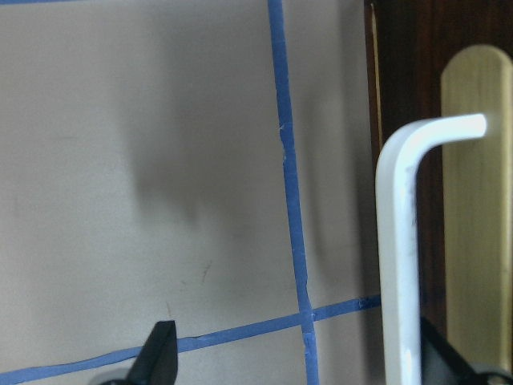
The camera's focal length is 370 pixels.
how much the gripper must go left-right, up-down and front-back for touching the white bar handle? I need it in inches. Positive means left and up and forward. [-1.6, 3.0, -0.6]
